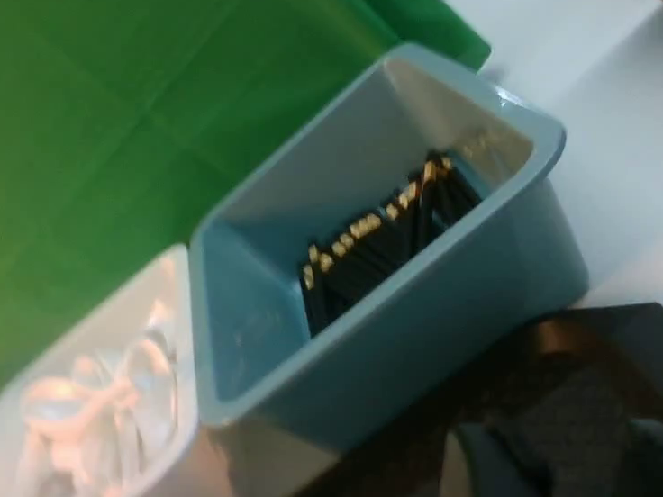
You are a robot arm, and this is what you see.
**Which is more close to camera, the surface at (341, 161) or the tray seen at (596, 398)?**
The tray seen at (596, 398)

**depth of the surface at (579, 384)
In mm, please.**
~368 millimetres

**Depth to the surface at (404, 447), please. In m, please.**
~0.404 metres

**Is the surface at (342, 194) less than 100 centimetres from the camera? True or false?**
True

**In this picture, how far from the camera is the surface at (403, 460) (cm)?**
~40.1 centimetres

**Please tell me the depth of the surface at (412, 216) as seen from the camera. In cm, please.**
~53.4 centimetres

